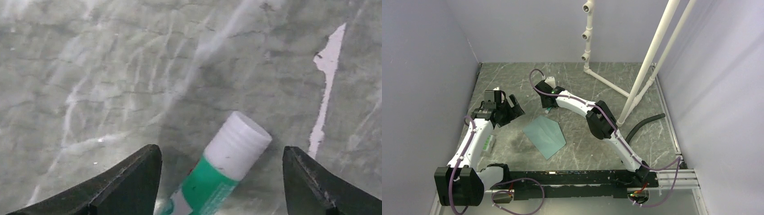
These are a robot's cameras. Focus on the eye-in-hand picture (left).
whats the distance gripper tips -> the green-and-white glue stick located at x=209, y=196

About 1.9 cm from the green-and-white glue stick located at x=209, y=196.

